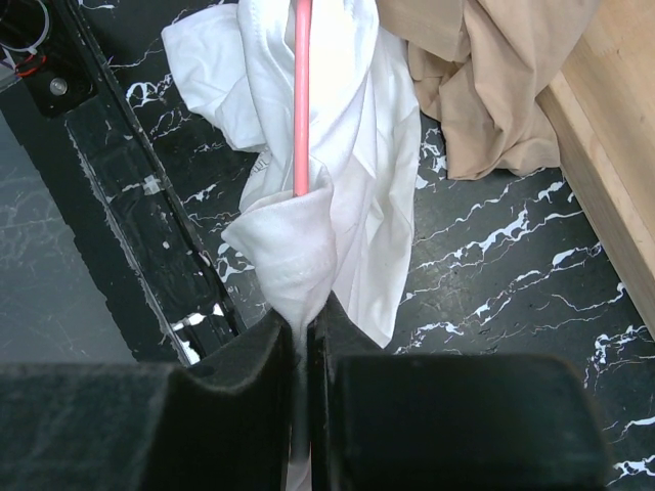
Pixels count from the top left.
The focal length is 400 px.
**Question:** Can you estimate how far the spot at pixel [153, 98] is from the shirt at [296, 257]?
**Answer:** It comes to 42.1 centimetres.

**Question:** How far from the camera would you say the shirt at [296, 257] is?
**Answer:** Roughly 11.1 centimetres.

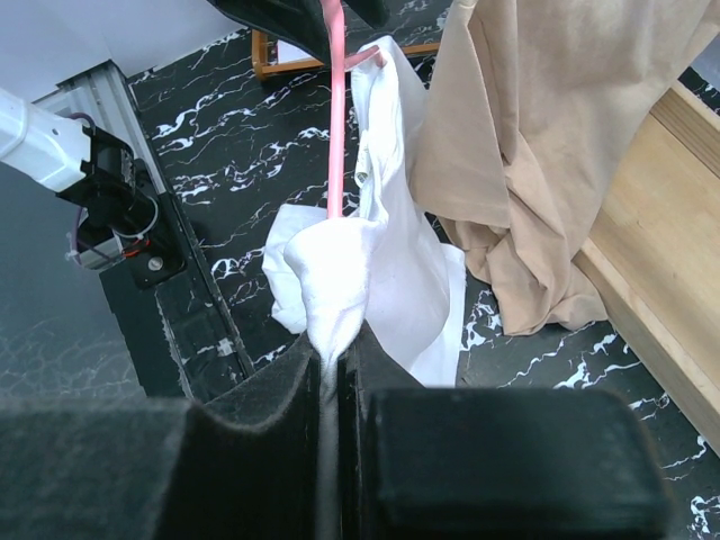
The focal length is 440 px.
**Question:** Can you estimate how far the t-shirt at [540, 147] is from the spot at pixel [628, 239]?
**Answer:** It comes to 16.9 centimetres.

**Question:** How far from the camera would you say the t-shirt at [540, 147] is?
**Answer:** Roughly 45.8 centimetres.

